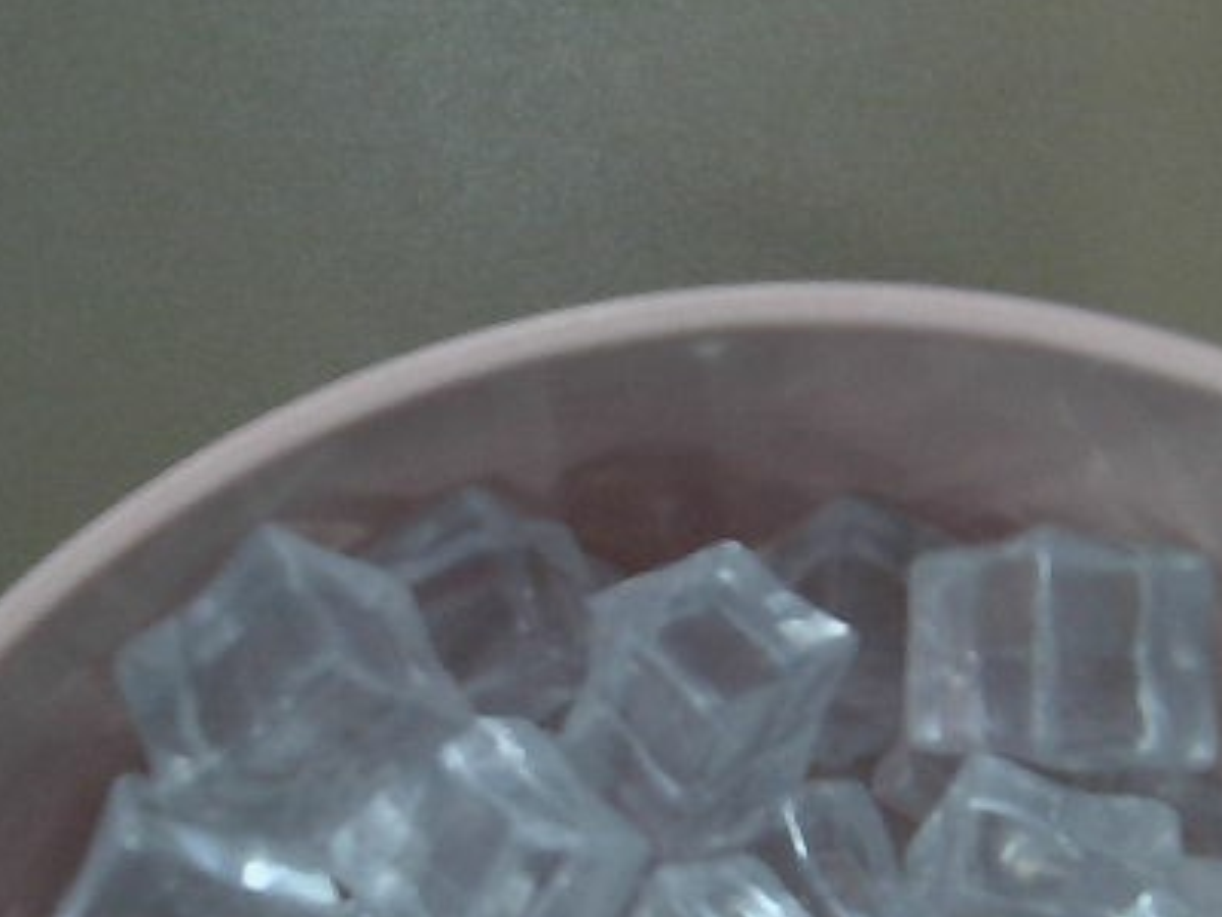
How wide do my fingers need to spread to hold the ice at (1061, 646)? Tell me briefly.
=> Measured across, the ice at (1061, 646) comes to 3.1 cm.
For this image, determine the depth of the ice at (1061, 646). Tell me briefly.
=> Seen from the camera, the ice at (1061, 646) lies at a depth of 14.8 cm.
